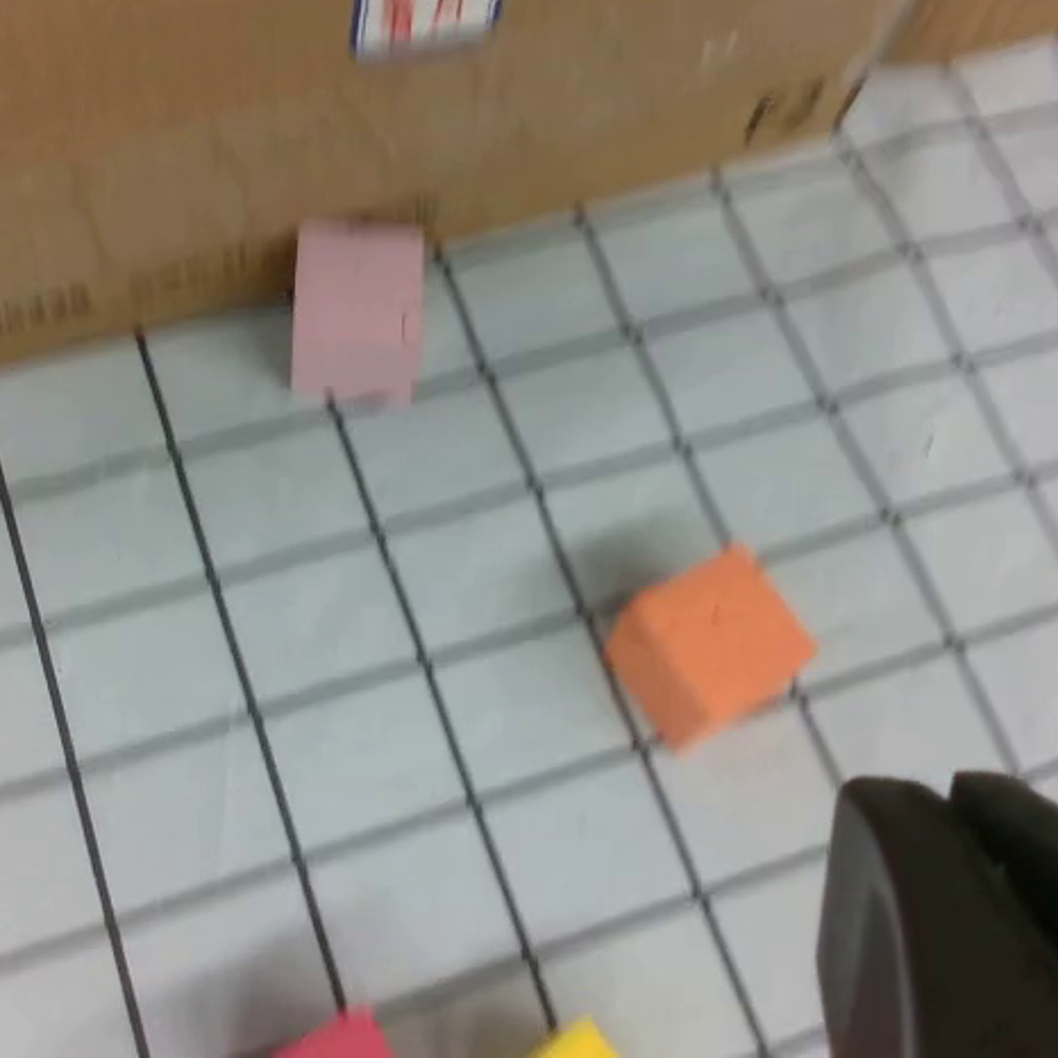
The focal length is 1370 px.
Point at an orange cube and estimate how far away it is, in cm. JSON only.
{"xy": [707, 643], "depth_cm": 34.1}
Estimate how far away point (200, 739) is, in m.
0.355
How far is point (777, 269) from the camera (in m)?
0.426
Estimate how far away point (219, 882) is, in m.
0.341
